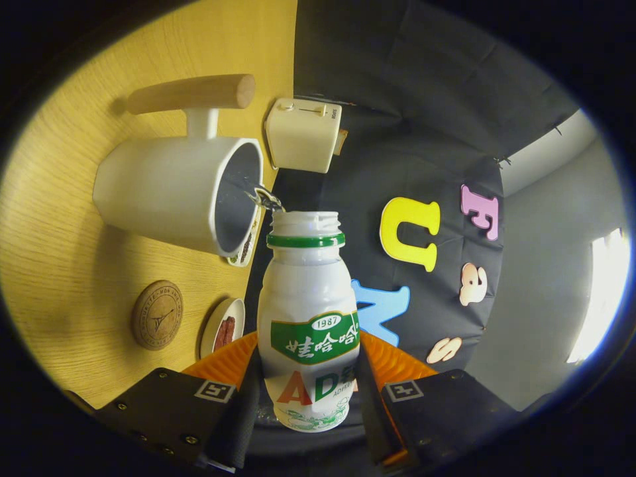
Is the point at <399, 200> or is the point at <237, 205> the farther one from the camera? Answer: The point at <399, 200>.
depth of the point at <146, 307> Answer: Approx. 126 millimetres.
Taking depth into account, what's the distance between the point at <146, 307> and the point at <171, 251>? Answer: Approx. 67 millimetres.
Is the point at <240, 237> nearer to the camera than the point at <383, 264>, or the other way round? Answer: The point at <240, 237>.
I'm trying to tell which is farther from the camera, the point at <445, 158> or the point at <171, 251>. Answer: The point at <445, 158>.
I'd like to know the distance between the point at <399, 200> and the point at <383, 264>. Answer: Approx. 275 millimetres.
